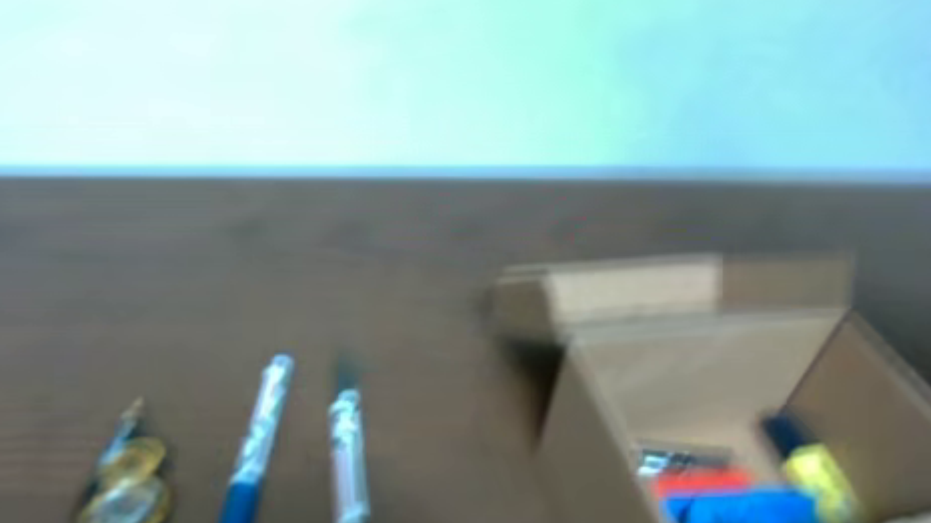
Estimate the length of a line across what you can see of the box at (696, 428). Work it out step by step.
True size: about 22.4 cm
Edges: (539, 470), (912, 372)
Apparent size = sqrt((912 - 539)^2 + (470 - 372)^2) = 386 px
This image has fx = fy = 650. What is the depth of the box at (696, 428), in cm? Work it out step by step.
Depth = focal length * true size / apparent size = 650 * 22.4 / 386 = 37.7 cm
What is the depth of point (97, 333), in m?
0.454
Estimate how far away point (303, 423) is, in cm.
42.0
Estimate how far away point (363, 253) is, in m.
0.556
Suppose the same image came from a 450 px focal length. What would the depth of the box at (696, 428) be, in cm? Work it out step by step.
Depth = focal length * true size / apparent size = 450 * 22.4 / 386 = 26.1 cm
